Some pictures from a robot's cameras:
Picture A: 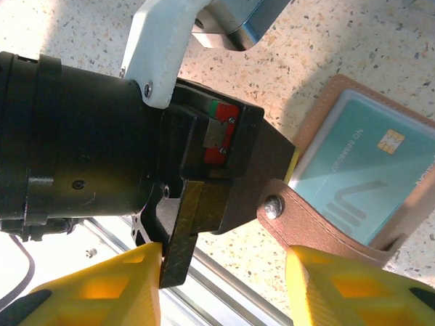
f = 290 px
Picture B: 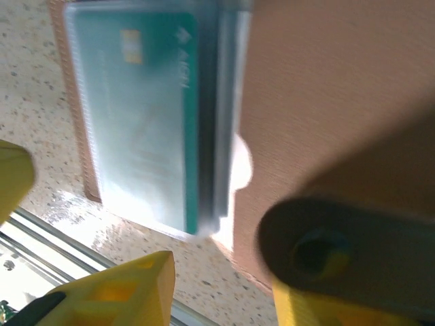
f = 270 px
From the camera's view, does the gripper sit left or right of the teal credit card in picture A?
left
